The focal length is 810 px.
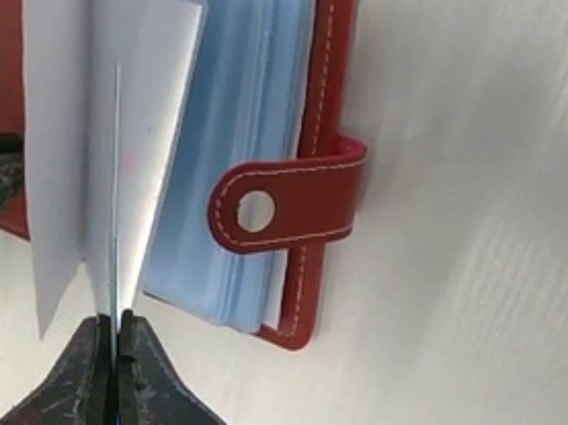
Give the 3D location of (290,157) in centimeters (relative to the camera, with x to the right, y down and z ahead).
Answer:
(0.1, -1.4, 20.9)

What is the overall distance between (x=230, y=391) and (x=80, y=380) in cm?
15.3

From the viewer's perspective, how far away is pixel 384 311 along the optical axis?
0.709ft

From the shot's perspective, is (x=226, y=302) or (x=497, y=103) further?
(x=226, y=302)

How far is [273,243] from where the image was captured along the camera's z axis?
0.191 metres

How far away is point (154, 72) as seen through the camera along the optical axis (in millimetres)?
204

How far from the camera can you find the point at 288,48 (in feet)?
0.664

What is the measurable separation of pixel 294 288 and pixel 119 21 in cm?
8.5

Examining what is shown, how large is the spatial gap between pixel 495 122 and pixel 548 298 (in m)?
0.041

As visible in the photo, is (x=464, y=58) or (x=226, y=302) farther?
(x=226, y=302)

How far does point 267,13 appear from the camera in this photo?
20.2 cm

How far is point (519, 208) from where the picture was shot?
19.2 cm

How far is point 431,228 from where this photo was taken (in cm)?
20.4

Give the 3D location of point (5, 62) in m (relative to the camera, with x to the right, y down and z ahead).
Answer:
(-0.094, -0.051, 0.262)

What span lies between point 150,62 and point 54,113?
0.028 meters

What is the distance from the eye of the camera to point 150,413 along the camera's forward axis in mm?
94

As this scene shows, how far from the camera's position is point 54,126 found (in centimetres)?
20.0

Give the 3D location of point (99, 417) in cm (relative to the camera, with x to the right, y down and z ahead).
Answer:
(-2.2, 2.4, 9.3)

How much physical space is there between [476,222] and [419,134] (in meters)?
0.025

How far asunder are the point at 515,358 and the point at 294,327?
56 millimetres
